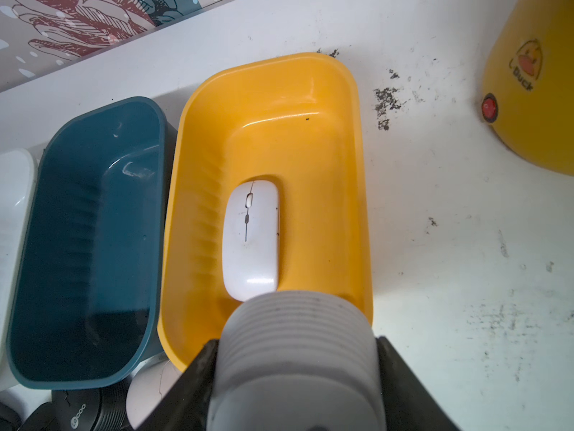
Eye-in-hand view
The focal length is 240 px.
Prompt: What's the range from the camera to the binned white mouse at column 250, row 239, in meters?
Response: 0.222

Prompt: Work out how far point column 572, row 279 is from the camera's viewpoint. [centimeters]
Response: 17.6

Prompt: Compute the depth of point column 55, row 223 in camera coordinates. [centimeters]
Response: 27.2

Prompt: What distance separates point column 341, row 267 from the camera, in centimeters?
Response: 22.0

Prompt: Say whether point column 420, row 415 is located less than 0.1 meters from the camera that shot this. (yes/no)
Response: yes

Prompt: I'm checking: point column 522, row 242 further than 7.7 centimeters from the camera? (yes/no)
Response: yes

